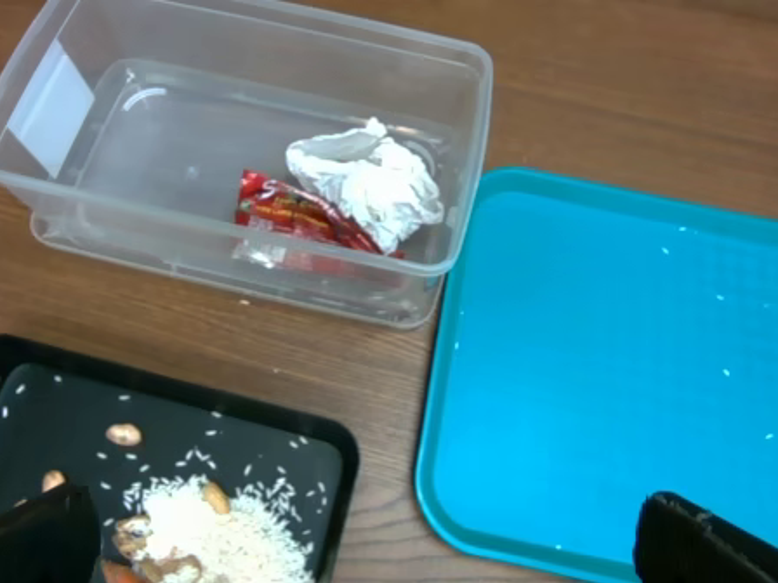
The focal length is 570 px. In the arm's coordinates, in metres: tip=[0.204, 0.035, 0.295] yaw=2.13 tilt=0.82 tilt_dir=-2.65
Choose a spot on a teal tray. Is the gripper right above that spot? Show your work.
Teal tray: at (678, 354)
Where the gripper would land: (336, 525)
Gap right in the picture: about 0.259 m
Gap up in the picture: about 0.124 m
Picture right, in the arm's axes = (cos(yaw), sin(yaw)) = (cos(2.13), sin(2.13)) = (-0.531, 0.848)
Picture up, in the arm's axes = (-sin(yaw), cos(yaw)) = (-0.848, -0.531)
Move = gap right * picture right + gap up * picture up = 0.259 * (-0.531, 0.848) + 0.124 * (-0.848, -0.531) = (-0.243, 0.154) m
Goal = tip + move = (0.204, 0.035) + (-0.243, 0.154) = (-0.039, 0.189) m
Distance to move = sqrt((-0.243)^2 + 0.154^2) = 0.288 m
Lined up (within 0.02 m)? 0.288 >= 0.02, so no
